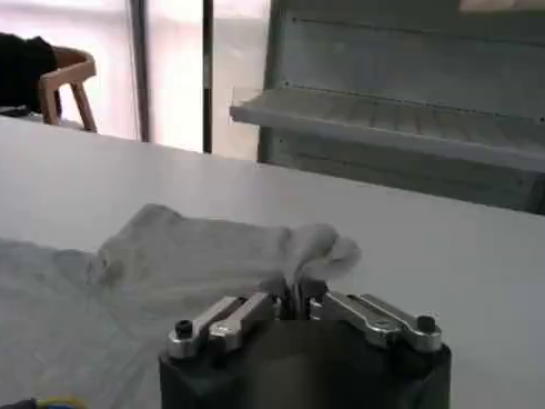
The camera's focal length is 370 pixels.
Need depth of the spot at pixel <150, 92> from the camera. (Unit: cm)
174.7 centimetres.
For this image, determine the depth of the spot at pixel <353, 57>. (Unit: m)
1.174 metres.
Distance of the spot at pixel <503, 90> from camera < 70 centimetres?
No.
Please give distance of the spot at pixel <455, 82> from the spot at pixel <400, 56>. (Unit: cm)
18.6 centimetres.
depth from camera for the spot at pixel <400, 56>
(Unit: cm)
113.1 centimetres.
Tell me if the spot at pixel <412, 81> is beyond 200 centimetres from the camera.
No.
